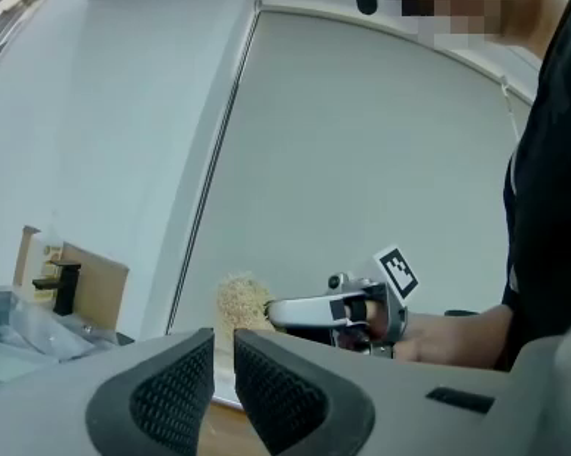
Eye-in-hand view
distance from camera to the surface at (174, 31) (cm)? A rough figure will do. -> 75
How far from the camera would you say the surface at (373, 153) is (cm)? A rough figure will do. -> 99
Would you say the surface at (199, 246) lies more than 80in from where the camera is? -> No.
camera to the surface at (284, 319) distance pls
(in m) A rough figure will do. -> 0.20
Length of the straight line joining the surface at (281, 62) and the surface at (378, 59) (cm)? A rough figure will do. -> 56
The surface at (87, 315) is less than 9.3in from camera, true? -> No.
